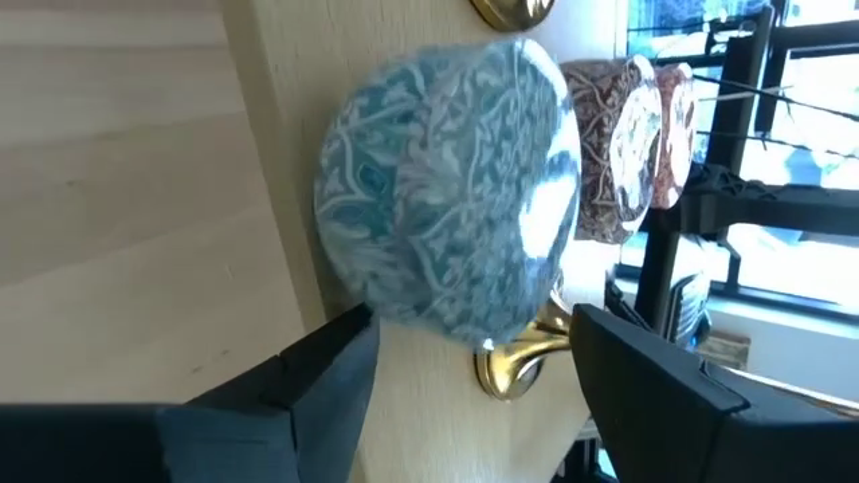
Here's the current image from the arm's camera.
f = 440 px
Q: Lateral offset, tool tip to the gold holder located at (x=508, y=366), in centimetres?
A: 1.9 to the right
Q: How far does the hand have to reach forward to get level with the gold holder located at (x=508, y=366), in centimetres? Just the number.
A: 4.6
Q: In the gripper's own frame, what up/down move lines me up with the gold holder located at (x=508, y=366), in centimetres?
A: 4.7 down
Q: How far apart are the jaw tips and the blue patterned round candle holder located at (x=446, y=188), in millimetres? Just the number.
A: 45
